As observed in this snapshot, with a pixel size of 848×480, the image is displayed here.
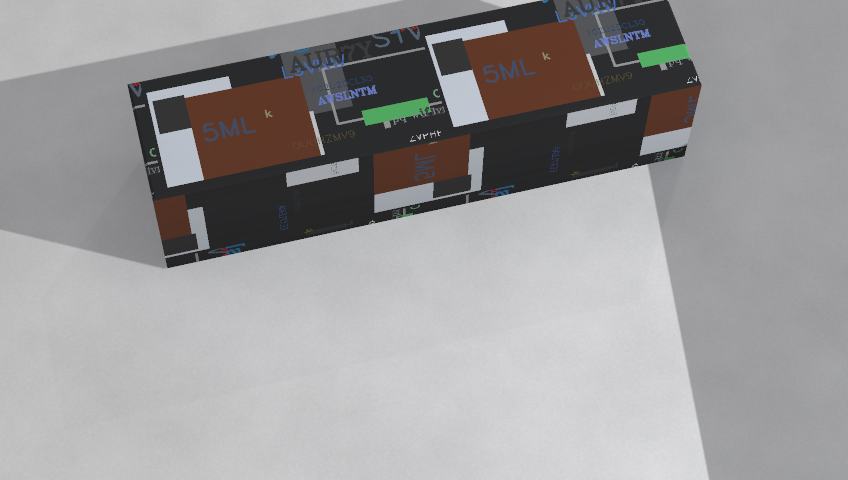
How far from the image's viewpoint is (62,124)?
2.114 feet

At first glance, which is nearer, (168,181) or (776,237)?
(168,181)

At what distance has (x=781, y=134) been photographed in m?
0.646

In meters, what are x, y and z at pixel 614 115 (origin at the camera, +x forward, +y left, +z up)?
(0.606, -0.060, 0.039)

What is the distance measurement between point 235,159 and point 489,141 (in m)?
0.079

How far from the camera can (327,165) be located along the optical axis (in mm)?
588

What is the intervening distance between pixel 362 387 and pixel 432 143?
0.258ft

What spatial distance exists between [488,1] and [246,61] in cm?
10.6

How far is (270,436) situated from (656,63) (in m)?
0.168

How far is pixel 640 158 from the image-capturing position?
2.079 feet

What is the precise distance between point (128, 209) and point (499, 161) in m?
0.122

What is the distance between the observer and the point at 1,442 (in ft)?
1.925

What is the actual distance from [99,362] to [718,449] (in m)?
0.193

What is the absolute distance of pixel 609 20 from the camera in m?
0.615

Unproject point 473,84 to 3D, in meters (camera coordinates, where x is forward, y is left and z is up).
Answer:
(0.602, -0.015, 0.049)

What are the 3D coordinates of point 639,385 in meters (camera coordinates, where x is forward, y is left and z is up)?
(0.599, -0.067, -0.045)

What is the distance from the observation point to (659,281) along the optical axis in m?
0.617

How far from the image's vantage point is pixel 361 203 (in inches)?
24.12

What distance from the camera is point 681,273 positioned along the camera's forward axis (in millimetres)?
619
